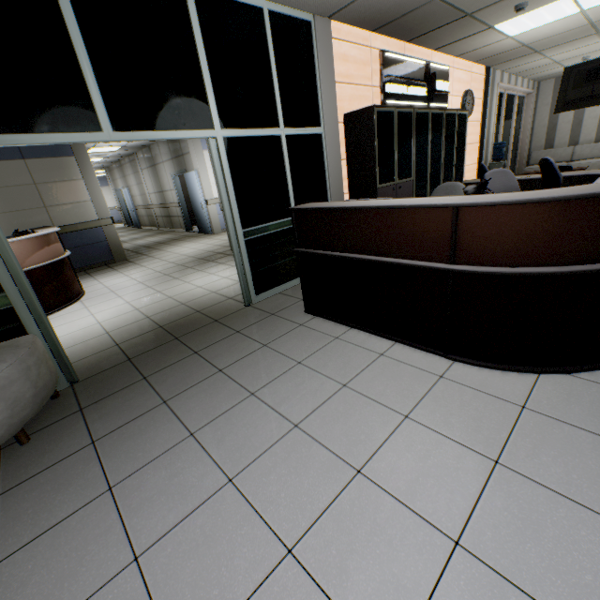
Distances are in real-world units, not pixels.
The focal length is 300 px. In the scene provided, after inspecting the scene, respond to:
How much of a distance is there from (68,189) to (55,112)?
602 centimetres

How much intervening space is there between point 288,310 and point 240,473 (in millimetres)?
2143

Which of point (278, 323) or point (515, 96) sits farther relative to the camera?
point (515, 96)

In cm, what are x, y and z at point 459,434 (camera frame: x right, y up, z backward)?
(92, -78, -173)

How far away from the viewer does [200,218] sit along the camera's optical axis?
10422mm

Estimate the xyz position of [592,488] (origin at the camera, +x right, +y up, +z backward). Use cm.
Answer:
(134, -87, -138)

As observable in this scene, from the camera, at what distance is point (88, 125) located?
8.25 feet

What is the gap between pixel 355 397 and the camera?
213 cm

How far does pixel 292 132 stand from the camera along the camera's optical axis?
390 centimetres

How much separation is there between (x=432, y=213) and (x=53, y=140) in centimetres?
295

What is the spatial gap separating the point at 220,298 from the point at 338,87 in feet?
11.4

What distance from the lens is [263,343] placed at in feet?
9.85

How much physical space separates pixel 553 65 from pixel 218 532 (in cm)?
1254

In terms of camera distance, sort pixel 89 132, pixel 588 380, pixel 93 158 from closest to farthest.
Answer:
pixel 588 380 < pixel 89 132 < pixel 93 158

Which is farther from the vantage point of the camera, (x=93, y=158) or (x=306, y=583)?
(x=93, y=158)

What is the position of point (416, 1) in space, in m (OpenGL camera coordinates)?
(1.47, 3.77, -3.78)

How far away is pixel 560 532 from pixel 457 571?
1.55 ft

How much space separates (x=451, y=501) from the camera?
4.62ft

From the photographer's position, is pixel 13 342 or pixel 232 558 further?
pixel 13 342

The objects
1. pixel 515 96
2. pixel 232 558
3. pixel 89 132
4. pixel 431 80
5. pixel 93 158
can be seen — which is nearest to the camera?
pixel 232 558

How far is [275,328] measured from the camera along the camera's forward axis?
327 cm

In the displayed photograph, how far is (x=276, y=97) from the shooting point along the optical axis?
364cm

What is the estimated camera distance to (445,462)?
1588mm
